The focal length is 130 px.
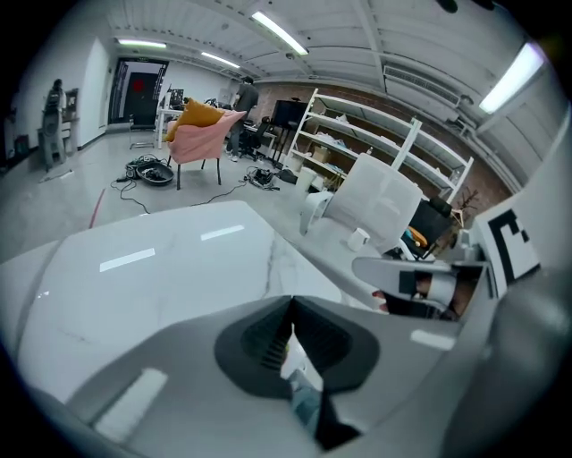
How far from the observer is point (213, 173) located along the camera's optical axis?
165.6 cm

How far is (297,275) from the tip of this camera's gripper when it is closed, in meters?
0.240

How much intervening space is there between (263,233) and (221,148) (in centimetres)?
136.5

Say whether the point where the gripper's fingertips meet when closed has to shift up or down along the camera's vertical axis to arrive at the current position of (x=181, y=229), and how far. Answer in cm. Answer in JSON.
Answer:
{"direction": "up", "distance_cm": 5.0}

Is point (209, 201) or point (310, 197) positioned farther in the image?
point (209, 201)

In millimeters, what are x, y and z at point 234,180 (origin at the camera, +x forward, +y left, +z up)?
(1723, 760, 661)

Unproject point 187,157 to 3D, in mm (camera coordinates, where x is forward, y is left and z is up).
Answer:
(1016, 978, 671)

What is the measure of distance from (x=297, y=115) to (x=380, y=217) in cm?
320.7

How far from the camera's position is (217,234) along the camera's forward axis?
340mm

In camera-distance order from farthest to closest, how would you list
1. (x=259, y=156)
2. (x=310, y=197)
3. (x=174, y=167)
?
(x=259, y=156)
(x=174, y=167)
(x=310, y=197)

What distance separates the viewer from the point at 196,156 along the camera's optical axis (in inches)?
42.39

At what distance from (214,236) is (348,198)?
2.258 ft

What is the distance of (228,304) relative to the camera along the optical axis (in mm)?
221

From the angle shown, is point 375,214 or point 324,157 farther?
point 324,157

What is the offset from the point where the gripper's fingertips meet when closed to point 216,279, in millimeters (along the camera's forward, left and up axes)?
(139, 159, -53)

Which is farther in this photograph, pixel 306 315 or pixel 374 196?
pixel 374 196

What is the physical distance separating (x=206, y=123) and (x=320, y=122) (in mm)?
2576

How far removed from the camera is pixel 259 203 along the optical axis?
147.5 centimetres

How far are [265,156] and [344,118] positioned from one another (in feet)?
7.976

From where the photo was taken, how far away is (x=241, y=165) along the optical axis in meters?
2.361

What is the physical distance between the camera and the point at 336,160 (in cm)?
259.9

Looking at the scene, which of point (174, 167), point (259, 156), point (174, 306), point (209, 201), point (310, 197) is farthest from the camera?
point (259, 156)

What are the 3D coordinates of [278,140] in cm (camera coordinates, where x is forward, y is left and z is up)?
(326.4, 30.9, 236.0)

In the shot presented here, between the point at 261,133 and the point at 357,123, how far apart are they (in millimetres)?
2174

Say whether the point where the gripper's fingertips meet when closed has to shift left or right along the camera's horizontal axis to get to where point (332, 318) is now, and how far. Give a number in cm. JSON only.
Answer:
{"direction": "right", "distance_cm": 1.8}

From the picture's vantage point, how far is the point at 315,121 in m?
2.529

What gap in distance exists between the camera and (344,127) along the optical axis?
202.5cm
